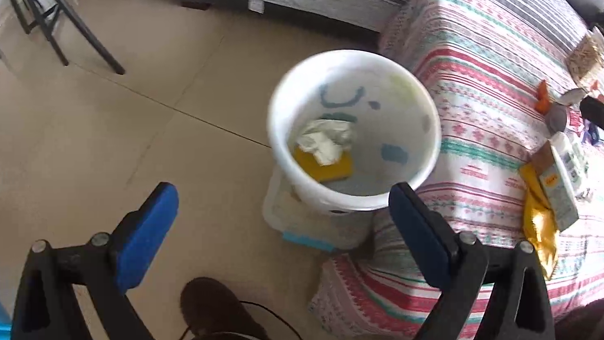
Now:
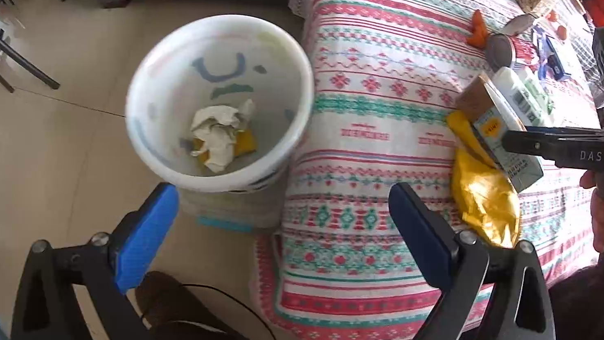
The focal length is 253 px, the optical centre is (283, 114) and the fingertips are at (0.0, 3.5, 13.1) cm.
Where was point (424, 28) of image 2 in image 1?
[508, 93]
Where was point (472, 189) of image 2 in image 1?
[535, 222]
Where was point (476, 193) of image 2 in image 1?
[537, 226]
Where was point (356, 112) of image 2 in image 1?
[469, 156]
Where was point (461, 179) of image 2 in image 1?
[530, 214]
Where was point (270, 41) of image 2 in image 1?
[398, 84]
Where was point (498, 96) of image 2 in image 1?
[557, 156]
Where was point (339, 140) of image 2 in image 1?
[459, 176]
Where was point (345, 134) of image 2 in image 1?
[463, 172]
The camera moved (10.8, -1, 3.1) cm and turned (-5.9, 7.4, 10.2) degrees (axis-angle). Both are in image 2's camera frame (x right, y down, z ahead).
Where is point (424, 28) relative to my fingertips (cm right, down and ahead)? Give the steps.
In image 1: (508, 93)
Lens distortion: too large to triangulate
Estimated depth ≈ 25.1 cm
Right of the camera ≈ 16.7 cm
Down from the camera ≈ -10.1 cm
Offset = (right, down, depth) - fingertips = (16.7, -10.1, 25.1) - (0.0, 3.5, 13.1) = (16.7, -13.6, 12.0) cm
Between the fingers? no
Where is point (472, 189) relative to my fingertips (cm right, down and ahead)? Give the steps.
In image 1: (535, 222)
Lens distortion: too large to triangulate
Estimated depth ≈ 15.1 cm
Right of the camera ≈ 15.0 cm
Down from the camera ≈ 5.9 cm
Offset = (right, down, depth) - fingertips = (15.0, 5.9, 15.1) - (0.0, 3.5, 13.1) = (15.0, 2.4, 2.0) cm
Between the fingers? no
